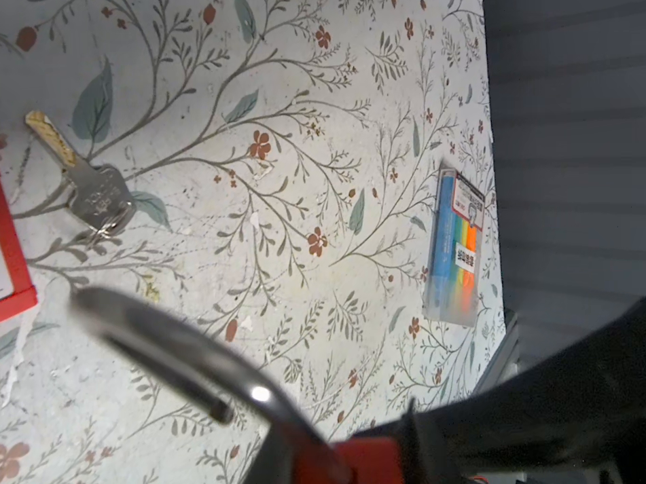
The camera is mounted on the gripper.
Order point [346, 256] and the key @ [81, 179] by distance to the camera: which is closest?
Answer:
the key @ [81, 179]
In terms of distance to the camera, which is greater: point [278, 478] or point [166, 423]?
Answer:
point [166, 423]
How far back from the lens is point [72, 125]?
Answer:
roughly 17.8 centimeters
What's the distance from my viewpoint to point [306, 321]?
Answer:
roughly 29.8 centimeters
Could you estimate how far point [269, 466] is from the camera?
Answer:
roughly 8.3 centimeters
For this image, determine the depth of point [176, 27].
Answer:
roughly 20.7 centimeters
